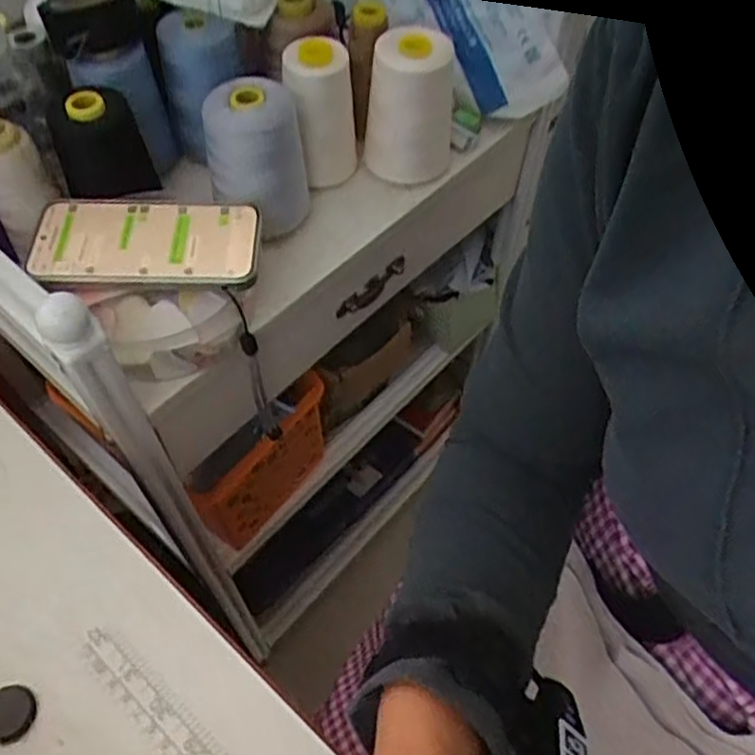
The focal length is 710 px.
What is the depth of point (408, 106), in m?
0.543
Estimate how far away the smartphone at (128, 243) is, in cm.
48.8
